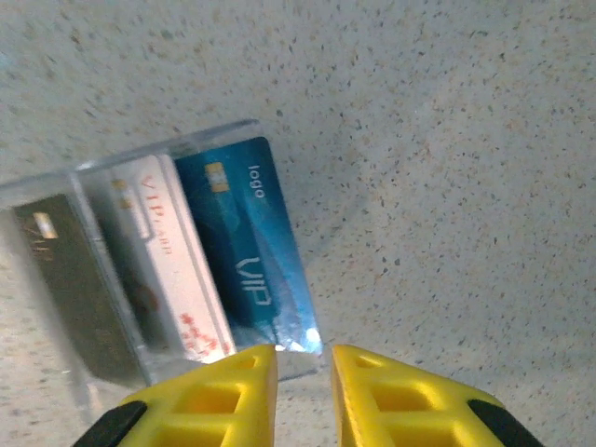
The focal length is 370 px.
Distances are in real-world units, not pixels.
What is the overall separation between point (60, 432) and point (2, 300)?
0.255 ft

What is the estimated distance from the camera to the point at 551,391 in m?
0.27

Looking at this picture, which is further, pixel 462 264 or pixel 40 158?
pixel 462 264

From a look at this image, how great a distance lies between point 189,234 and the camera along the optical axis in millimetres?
129

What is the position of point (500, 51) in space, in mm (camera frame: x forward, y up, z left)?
(208, 101, -116)

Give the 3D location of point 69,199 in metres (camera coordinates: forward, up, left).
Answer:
(0.130, 0.010, 0.083)

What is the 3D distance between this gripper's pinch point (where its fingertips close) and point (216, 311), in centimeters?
5.5

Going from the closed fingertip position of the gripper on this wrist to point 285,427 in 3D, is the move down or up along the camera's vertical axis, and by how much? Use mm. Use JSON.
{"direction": "down", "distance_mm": 89}

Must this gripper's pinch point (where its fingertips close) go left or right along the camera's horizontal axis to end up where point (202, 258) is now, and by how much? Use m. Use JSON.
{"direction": "left", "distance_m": 0.036}

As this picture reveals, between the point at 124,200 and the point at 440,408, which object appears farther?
the point at 124,200

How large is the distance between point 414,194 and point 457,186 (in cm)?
2.9

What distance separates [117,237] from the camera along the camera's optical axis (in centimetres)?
15.0

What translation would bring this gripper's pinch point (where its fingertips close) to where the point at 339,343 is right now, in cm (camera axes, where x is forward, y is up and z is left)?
(12.7, -3.5, -2.3)

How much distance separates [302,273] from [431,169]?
4.69 inches

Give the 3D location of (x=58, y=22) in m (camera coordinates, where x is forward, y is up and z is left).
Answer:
(0.158, 0.089, 0.105)

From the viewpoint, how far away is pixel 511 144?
0.22 metres

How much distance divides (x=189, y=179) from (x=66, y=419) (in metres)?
0.15

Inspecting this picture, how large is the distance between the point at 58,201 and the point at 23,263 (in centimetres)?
6.2

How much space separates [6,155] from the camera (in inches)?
6.40

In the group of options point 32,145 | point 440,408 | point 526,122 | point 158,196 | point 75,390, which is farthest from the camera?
point 526,122

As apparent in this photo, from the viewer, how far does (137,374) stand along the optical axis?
15.1cm

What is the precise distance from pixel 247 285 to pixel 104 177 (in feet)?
0.23

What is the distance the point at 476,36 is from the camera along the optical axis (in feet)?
0.67

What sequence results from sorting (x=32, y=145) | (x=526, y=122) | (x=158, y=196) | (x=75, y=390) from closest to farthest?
(x=158, y=196) → (x=32, y=145) → (x=75, y=390) → (x=526, y=122)

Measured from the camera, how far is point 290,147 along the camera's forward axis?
0.19m

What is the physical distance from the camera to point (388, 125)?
20.1 centimetres

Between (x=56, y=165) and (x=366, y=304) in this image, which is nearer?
(x=56, y=165)
